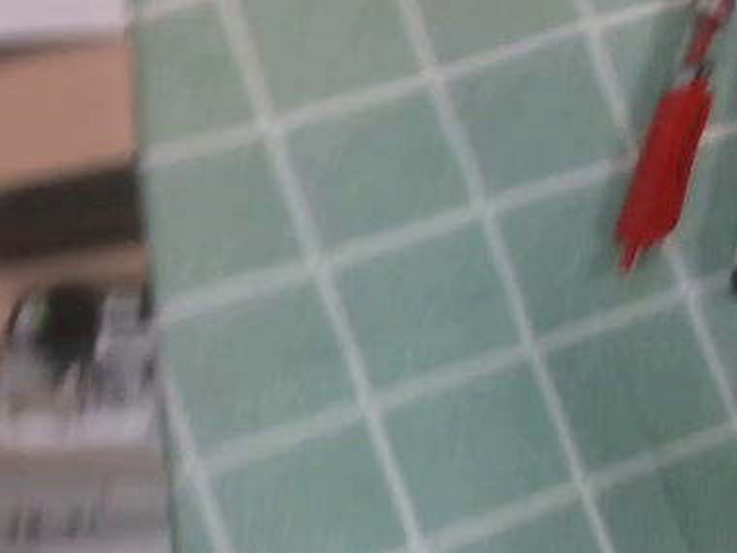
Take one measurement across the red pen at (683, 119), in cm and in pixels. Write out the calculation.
True span ≈ 1.4 cm
Opposite edges: (656, 110), (704, 126)
Span in pixels = √((704 - 656)² + (126 - 110)²) = 51 px
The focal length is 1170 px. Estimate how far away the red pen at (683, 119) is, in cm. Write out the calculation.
Depth = focal length × true span / span in pixels = 1170 × 1.4 / 51 = 32.1 cm
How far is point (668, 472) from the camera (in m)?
0.322
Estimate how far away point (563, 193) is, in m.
0.329
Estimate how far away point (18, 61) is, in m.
0.312
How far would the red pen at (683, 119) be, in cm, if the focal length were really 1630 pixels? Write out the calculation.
Depth = focal length × true span / span in pixels = 1630 × 1.4 / 51 = 44.7 cm
